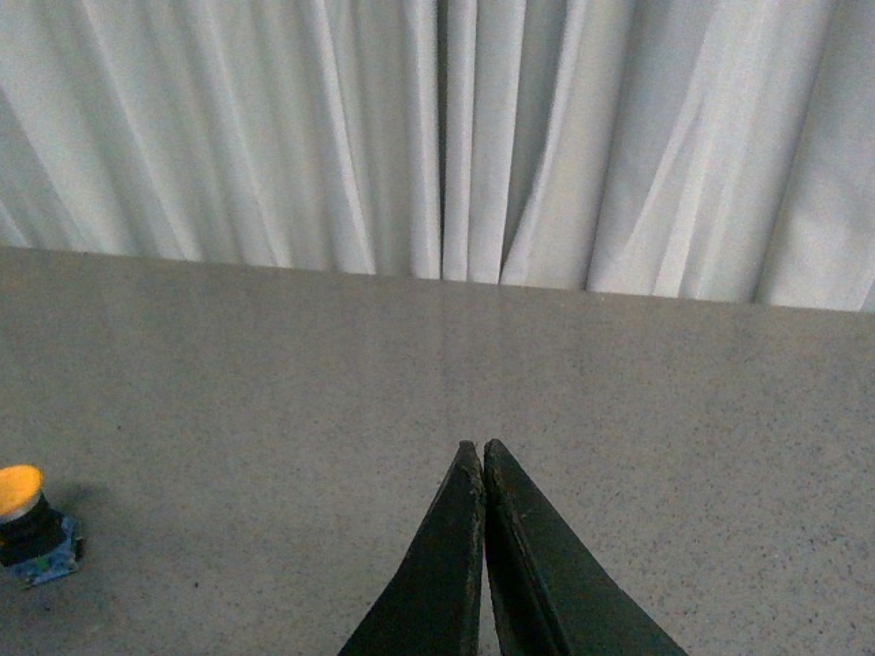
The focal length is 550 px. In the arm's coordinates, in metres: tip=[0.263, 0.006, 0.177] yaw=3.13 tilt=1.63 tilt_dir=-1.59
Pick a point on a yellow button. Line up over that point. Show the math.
Yellow button: pixel (21, 491)
Spot straight below the gripper: below the image
Error right in the image ≈ -0.254 m
Error up in the image ≈ 0.158 m
Image right, in the arm's axes = (cos(yaw), sin(yaw)) = (cos(3.13), sin(3.13)) = (-1.000, 0.012)
Image up, in the arm's axes = (-sin(yaw), cos(yaw)) = (-0.012, -1.000)
Move = error right * image right + error up * image up = -0.254 * (-1.000, 0.012) + 0.158 * (-0.012, -1.000) = (0.252, -0.161) m
Goal = tip + move = (0.263, 0.006) + (0.252, -0.161) = (0.515, -0.155) m
Length of the move = sqrt(0.252^2 + (-0.161)^2) = 0.299 m
Already lined up (within 0.02 m)? 0.299 >= 0.02, so no
